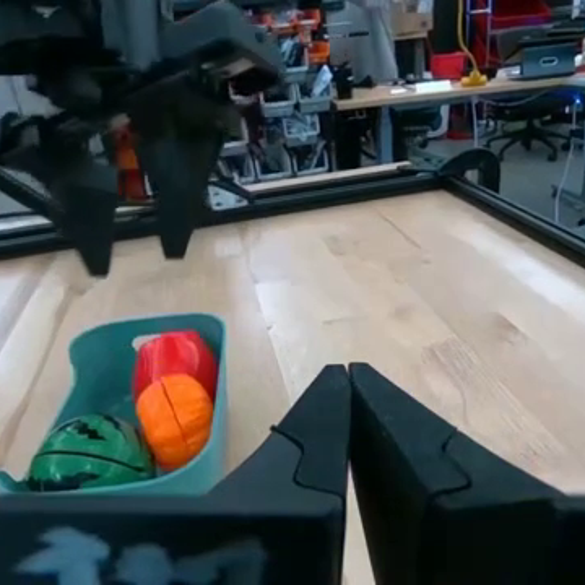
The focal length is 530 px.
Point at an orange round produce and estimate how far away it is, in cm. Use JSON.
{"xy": [173, 405], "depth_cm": 27.6}
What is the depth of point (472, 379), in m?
0.356
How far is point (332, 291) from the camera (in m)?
0.497
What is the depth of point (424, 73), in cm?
256.3
